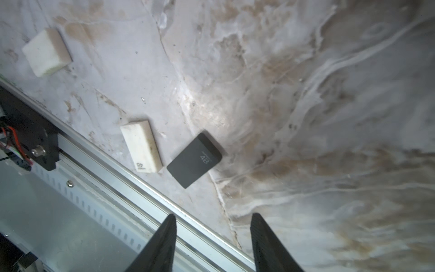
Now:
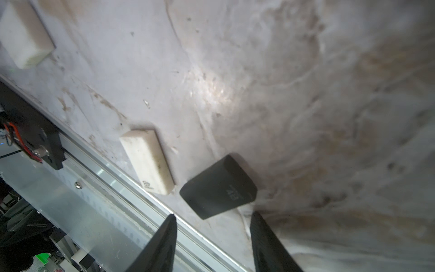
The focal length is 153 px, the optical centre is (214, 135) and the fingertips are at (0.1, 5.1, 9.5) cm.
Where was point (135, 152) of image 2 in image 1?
[132, 137]
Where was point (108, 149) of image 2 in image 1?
[106, 142]
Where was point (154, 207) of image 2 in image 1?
[144, 194]
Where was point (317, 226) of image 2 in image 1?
[262, 179]
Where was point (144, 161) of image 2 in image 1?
[139, 144]
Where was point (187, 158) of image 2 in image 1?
[172, 140]
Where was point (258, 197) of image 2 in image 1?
[223, 163]
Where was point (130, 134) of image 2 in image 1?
[129, 123]
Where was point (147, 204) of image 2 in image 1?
[138, 192]
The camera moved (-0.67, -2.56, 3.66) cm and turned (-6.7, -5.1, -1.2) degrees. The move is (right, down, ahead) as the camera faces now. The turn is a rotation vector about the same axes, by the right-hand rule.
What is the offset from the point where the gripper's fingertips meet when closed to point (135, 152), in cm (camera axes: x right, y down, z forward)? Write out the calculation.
Match in image 1: (132, 137)
Lens distortion: small
With the camera's turn undone = (132, 137) rotated by (6.7, 5.1, 1.2) degrees = (149, 118)
Shift in y = 118 - 152 = -34 px
Pixels from centre = 118 - 135 = -17 px
Depth = (focal length * move down - pixels from centre * move ahead) / shift = (153 * (-2.56) - (-17) * 3.66) / (-34) = (-391.68 - (-62.22)) / (-34) = -329.46 / (-34) = 9.7 cm
Right of the camera = (x - centre x) * depth / focal length = (135 - 214) * 9.7 / 153 = -5.0 cm
Down from the camera = (y - centre y) * depth / focal length = (152 - 135) * 9.7 / 153 = 1.1 cm
Offset = (right, down, depth) - fingertips = (-5.0, 1.1, 9.7) - (0.1, 5.1, 9.5) = (-5.1, -4.0, 0.2) cm
Between the fingers? no
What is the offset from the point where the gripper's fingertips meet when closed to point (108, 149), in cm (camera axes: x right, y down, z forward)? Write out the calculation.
Match in image 1: (106, 142)
Lens distortion: small
With the camera's turn undone = (106, 142) rotated by (6.7, 5.1, 1.2) degrees = (125, 122)
Shift in y = 122 - 149 = -27 px
Pixels from centre = 122 - 135 = -13 px
Depth = (focal length * move down - pixels from centre * move ahead) / shift = (153 * (-2.56) - (-13) * 3.66) / (-27) = (-391.68 - (-47.58)) / (-27) = -344.1 / (-27) = 12.7 cm
Right of the camera = (x - centre x) * depth / focal length = (108 - 214) * 12.7 / 153 = -8.8 cm
Down from the camera = (y - centre y) * depth / focal length = (149 - 135) * 12.7 / 153 = 1.2 cm
Offset = (right, down, depth) - fingertips = (-8.8, 1.2, 12.7) - (0.1, 5.1, 9.5) = (-8.9, -3.9, 3.2) cm
Between the fingers? no
